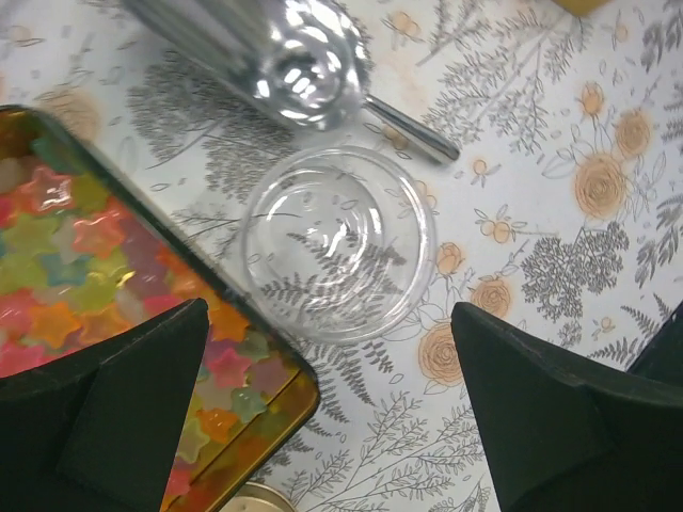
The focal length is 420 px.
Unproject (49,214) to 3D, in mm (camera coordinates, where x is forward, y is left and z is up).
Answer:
(185, 127, 20)

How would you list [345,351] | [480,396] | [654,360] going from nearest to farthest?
1. [480,396]
2. [345,351]
3. [654,360]

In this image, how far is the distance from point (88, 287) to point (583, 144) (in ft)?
0.967

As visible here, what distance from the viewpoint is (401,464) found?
25.2cm

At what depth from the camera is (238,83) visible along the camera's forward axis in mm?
186

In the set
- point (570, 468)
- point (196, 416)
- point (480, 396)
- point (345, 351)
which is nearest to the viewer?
point (570, 468)

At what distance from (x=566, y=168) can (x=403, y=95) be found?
11.6 cm

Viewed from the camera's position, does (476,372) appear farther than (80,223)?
No

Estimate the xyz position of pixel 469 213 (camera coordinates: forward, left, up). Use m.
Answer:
(0.249, -0.081, 0.027)

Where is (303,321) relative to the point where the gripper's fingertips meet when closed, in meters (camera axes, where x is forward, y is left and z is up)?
(0.082, 0.015, -0.016)

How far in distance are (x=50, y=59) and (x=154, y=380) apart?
17.7cm

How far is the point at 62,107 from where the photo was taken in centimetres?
19.8

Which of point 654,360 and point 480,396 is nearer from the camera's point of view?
point 480,396

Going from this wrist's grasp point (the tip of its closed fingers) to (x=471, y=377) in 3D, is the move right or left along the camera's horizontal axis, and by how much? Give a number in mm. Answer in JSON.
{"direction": "right", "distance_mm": 44}

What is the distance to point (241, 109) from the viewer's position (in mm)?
216

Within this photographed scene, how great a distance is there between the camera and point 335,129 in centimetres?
22.5

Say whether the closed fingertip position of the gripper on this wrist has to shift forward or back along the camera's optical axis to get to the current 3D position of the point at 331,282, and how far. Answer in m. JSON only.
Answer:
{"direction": "forward", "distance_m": 0.084}

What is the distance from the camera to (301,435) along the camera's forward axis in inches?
9.31

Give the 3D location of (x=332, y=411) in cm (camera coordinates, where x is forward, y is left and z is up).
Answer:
(23.9, 0.0, -8.7)

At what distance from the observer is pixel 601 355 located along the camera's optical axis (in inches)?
10.99

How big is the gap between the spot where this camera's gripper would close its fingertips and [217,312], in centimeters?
8.3

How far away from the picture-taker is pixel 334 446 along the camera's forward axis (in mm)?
242

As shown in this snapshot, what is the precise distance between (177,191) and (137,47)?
0.072 meters

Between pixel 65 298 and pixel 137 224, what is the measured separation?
4.7 cm

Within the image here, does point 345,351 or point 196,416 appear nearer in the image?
point 196,416

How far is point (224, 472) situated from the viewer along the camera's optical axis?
203 millimetres

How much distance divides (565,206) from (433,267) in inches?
3.84
